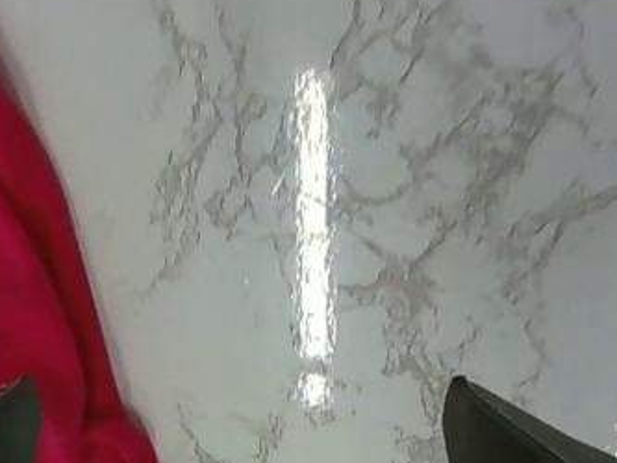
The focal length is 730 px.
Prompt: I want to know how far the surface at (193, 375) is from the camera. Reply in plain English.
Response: Around 11.5in.

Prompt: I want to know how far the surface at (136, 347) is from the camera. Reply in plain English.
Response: Around 11.8in.

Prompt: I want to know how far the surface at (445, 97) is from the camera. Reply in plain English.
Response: Around 9.3in.

